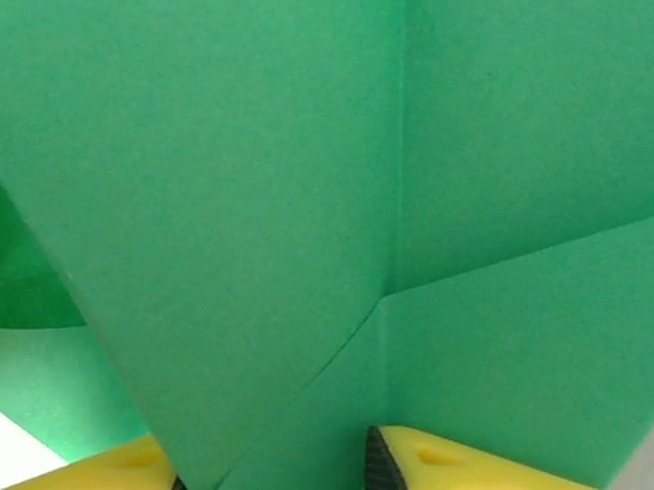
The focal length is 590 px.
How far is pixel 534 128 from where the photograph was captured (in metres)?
0.075

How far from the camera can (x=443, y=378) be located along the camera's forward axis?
87 millimetres

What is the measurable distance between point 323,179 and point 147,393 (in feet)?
0.108

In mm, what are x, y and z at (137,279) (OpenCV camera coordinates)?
(-20, 4, 60)

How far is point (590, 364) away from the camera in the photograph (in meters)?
0.079

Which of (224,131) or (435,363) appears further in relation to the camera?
(435,363)

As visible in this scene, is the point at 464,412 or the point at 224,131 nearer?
the point at 224,131

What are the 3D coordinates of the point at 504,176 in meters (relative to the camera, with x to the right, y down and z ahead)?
(0.023, -0.009, 0.078)

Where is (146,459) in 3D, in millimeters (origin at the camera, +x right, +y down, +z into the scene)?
(-24, 29, 78)

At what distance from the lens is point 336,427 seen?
0.287 ft

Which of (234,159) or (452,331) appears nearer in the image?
(234,159)

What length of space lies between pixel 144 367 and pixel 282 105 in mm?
33

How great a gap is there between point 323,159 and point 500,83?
0.024 metres

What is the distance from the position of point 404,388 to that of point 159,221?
1.89 inches

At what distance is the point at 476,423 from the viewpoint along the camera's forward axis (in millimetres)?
88

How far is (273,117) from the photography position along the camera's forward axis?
0.066 m

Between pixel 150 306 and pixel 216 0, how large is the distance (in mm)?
32

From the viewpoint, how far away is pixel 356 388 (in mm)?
88

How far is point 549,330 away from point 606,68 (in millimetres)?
33

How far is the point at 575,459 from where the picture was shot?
83 millimetres

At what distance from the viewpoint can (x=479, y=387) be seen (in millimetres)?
86
